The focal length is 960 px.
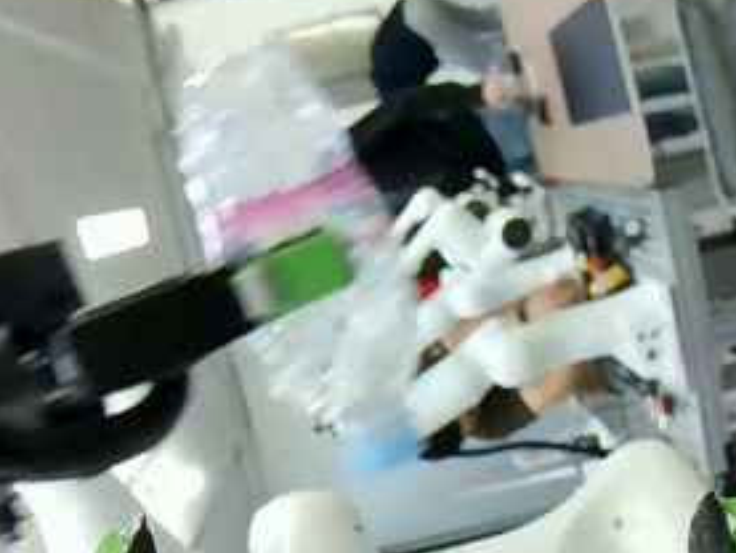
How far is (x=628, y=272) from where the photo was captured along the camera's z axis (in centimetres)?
217.1

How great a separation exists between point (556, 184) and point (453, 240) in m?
0.80

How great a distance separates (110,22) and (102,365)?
16.601 ft

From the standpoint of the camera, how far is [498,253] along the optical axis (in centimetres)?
200.3

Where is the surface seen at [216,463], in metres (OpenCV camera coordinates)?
(-0.787, 0.972, 4.947)

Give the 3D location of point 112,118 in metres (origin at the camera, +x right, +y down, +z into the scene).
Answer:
(-1.276, -0.793, 4.715)

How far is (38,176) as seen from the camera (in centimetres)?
367.1

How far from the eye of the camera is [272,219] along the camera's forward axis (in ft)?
1.18

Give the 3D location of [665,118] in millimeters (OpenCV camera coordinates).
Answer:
(584, -311, 1833)

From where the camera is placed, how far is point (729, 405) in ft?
8.31

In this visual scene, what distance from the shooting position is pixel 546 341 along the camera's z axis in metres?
2.07

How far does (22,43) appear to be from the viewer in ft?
12.42

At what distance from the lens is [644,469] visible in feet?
2.80

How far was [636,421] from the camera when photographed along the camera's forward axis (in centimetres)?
231.1

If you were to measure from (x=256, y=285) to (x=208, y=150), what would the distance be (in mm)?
56

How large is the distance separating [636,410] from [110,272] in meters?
2.64
